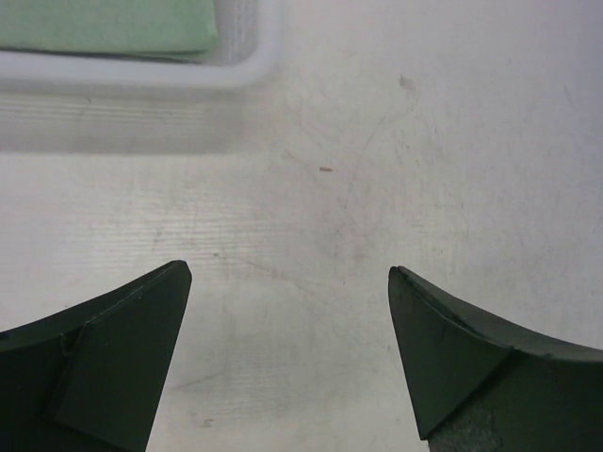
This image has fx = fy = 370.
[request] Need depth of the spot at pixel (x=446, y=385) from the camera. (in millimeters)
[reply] 90 mm from the camera.
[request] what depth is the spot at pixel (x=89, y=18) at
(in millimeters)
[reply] It's about 258 mm away.
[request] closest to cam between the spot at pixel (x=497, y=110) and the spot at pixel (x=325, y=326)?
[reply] The spot at pixel (x=325, y=326) sits closer.
